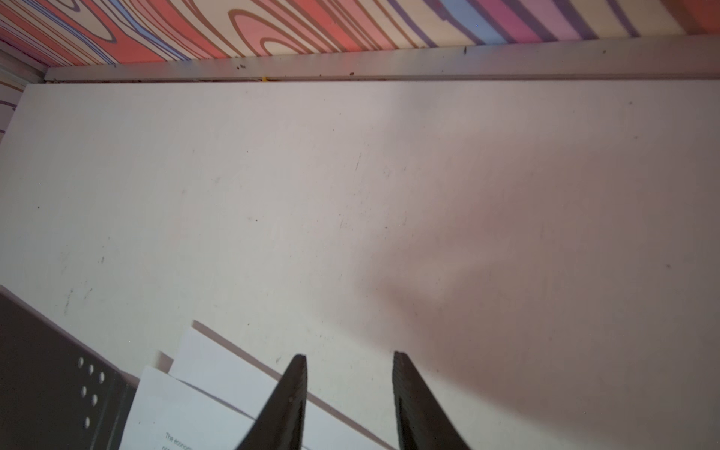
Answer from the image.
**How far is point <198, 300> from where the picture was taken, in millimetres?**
175

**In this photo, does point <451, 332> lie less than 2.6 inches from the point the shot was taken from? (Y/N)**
N

